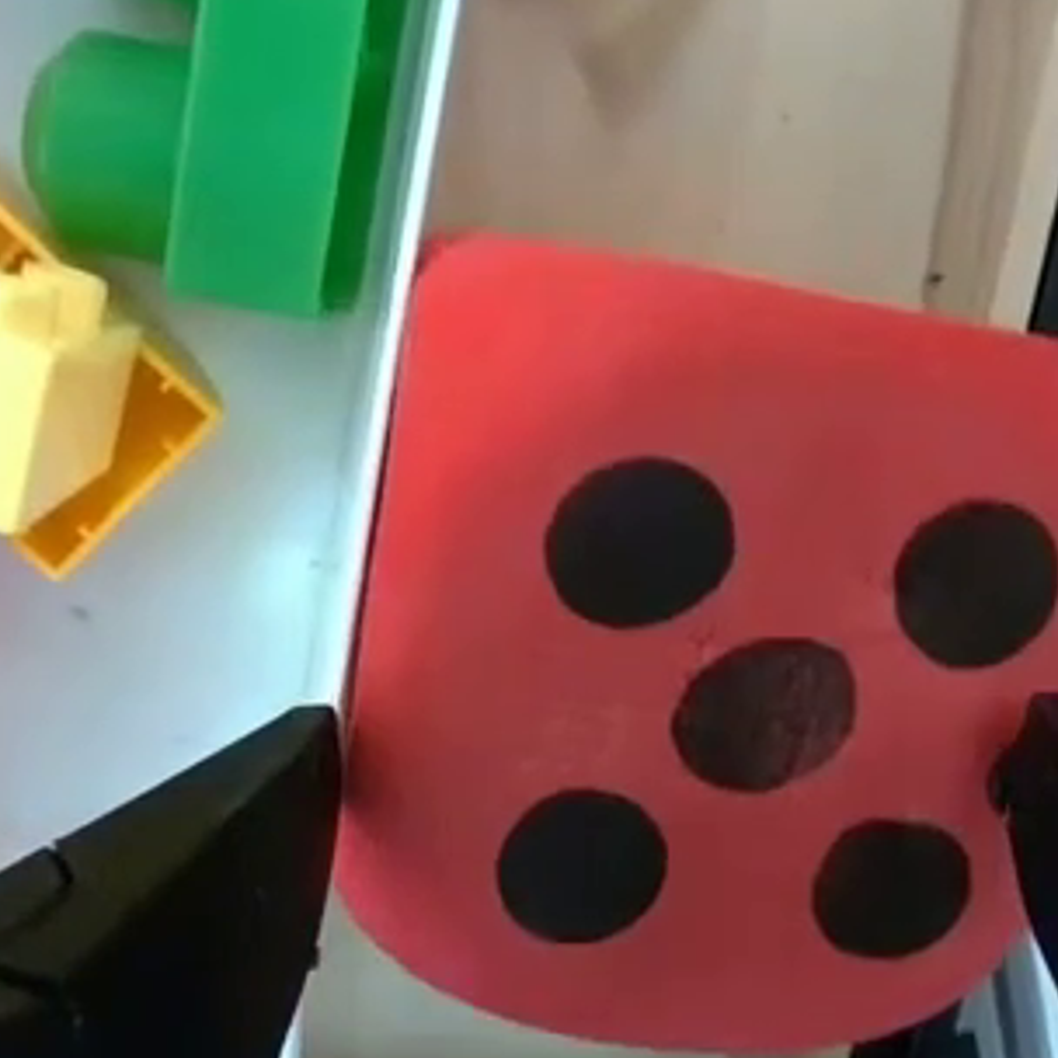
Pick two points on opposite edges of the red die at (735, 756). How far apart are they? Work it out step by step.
Physical size ≈ 7.6 cm
Opposite edges: (690, 1047), (807, 297)
Size in the image = √((807 - 690)² + (1047 - 297)²) = 759 px
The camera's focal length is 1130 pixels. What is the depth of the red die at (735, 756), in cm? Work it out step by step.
Distance from the camera = focal length · physical size / size in the image = 1130 · 7.6 / 759 = 11.3 cm
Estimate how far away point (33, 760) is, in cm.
17.6
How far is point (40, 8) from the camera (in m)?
0.148
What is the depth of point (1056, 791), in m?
0.094
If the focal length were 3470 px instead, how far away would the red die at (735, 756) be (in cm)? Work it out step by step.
Distance from the camera = focal length · physical size / size in the image = 3470 · 7.6 / 759 = 34.7 cm
